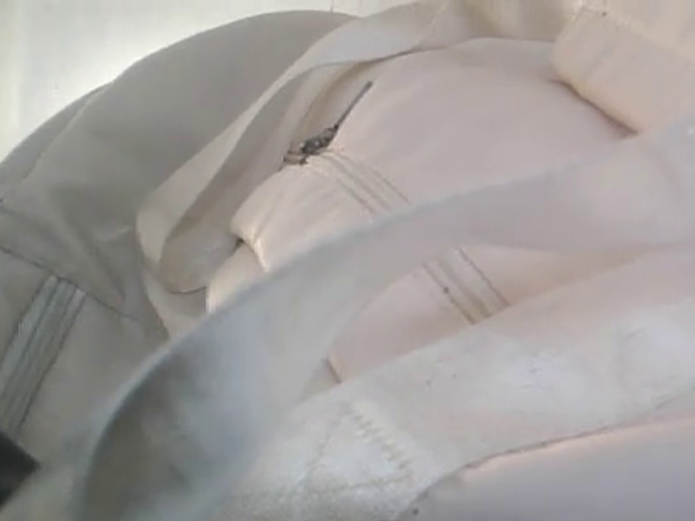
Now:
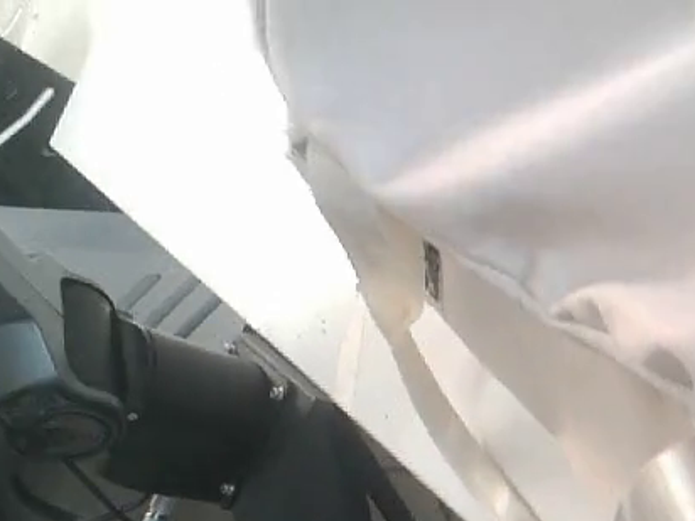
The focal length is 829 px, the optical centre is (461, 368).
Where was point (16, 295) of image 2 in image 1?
out of view
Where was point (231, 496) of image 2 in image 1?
out of view
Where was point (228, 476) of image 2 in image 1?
out of view
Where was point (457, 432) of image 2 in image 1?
out of view
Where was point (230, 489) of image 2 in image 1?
out of view
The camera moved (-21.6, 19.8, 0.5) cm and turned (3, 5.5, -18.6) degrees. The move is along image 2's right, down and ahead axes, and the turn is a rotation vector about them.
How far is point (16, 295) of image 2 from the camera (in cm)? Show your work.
Same point in image 1: out of view, so can't triangulate
Depth ~ 42.8 cm
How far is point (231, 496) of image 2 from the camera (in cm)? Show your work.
Same point in image 1: out of view, so can't triangulate
Depth ~ 54.7 cm
